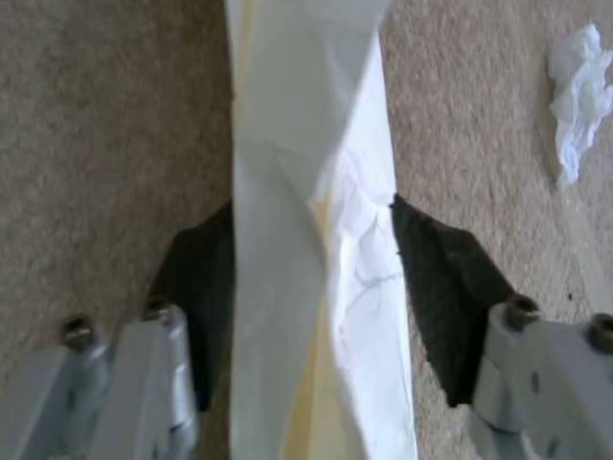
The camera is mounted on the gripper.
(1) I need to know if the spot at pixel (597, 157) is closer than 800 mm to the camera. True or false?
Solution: true
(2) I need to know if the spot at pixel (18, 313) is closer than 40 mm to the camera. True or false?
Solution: false
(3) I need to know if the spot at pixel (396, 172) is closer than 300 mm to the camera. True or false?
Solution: true
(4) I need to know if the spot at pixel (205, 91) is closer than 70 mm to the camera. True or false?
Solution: false
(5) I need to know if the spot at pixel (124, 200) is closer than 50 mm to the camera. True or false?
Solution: false
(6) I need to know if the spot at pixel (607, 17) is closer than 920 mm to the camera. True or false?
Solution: true
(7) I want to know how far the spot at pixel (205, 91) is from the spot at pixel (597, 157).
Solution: 393 mm
